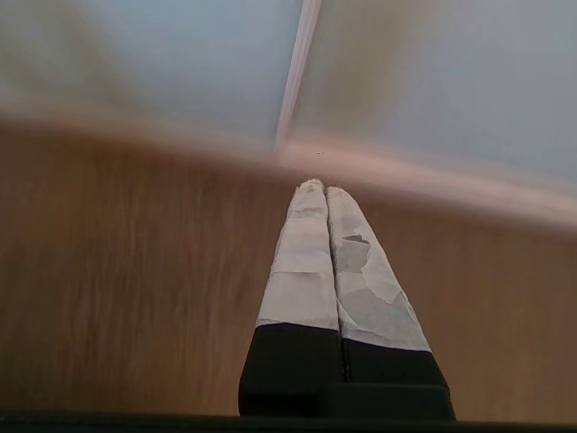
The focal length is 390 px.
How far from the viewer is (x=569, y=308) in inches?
33.35

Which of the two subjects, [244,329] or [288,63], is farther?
[244,329]

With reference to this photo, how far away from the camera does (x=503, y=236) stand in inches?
33.92

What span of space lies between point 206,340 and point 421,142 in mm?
509

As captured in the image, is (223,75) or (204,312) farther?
(204,312)

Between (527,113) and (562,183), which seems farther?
(562,183)

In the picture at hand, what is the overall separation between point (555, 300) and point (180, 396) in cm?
80.5

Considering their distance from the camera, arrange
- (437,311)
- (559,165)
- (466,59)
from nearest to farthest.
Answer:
(466,59) < (559,165) < (437,311)

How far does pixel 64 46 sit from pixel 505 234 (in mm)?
903

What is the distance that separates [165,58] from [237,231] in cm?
35.2

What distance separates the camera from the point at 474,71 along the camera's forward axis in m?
0.462

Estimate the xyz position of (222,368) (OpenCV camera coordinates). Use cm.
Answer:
(-11.9, 27.5, 69.7)

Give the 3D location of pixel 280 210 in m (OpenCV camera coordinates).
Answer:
(-0.016, -0.011, 0.788)

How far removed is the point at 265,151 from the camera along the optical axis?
735 mm

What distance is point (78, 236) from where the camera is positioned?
28.23 inches

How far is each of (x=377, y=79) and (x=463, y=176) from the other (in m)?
0.324

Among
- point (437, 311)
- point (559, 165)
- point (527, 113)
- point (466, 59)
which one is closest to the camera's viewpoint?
point (466, 59)

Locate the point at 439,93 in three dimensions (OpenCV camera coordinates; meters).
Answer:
(0.198, -0.161, 0.508)

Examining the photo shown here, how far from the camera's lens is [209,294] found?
727 millimetres

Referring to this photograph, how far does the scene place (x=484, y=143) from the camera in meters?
0.605

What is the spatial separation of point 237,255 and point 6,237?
0.420 metres

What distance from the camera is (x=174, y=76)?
0.554 m

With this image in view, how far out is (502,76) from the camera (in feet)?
1.522
